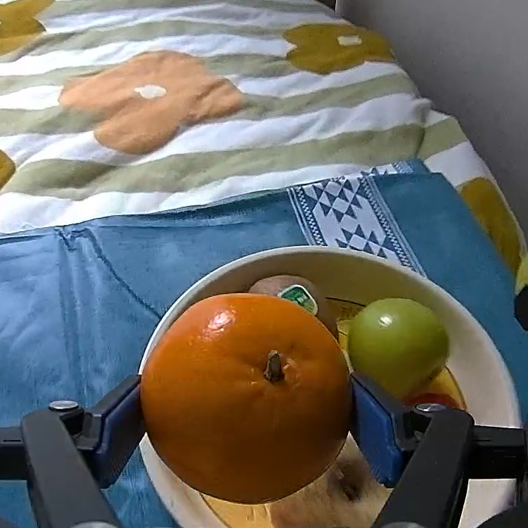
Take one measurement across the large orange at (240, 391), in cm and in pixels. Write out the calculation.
Real span ≈ 5.3 cm
Opposite edges: (168, 330), (328, 466)
Span in the image = √((328 - 168)² + (466 - 330)²) = 210 px
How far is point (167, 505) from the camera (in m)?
0.21
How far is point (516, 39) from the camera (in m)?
0.81
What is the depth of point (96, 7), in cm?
99.2
